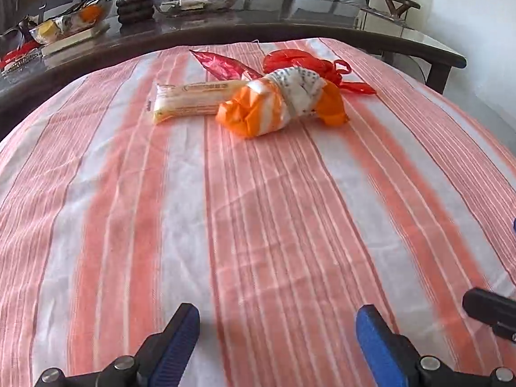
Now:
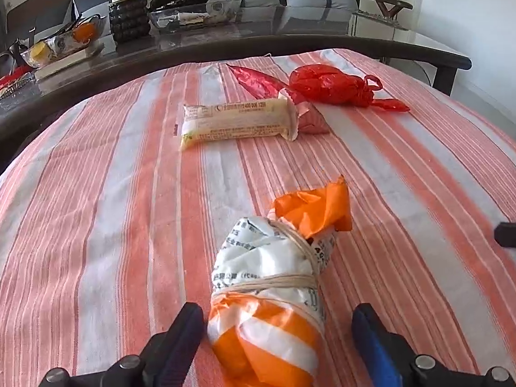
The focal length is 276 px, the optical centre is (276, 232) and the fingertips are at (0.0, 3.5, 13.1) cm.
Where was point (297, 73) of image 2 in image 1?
[271, 56]
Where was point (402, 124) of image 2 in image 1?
[367, 105]
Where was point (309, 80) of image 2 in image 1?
[279, 63]
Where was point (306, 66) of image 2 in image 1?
[281, 50]
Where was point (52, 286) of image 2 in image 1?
[35, 221]
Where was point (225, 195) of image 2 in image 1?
[183, 155]
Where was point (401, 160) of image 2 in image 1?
[357, 139]
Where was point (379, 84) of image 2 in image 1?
[348, 68]
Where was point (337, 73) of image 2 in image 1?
[307, 56]
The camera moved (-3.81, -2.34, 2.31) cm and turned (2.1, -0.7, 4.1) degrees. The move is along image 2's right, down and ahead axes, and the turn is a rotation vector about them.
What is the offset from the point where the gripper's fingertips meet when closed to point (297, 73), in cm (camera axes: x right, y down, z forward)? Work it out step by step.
Match in image 1: (271, 56)
Lens distortion: too large to triangulate
Depth ≈ 24.7 cm
Right of the camera ≈ 2.2 cm
Down from the camera ≈ -16.3 cm
From the fingertips = (right, down, depth) - fingertips = (2.2, -16.3, 24.7) - (0.0, 3.5, 13.1) = (2.2, -19.8, 11.6) cm
Would the fingertips close on that exact spot? no
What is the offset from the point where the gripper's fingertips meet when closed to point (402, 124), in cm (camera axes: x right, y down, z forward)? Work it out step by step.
Match in image 1: (367, 105)
Lens distortion: too large to triangulate
Depth ≈ 24.2 cm
Right of the camera ≈ 12.7 cm
Down from the camera ≈ -11.0 cm
From the fingertips = (right, down, depth) - fingertips = (12.7, -11.0, 24.2) - (0.0, 3.5, 13.1) = (12.7, -14.5, 11.1) cm
Would the fingertips close on that exact spot? no
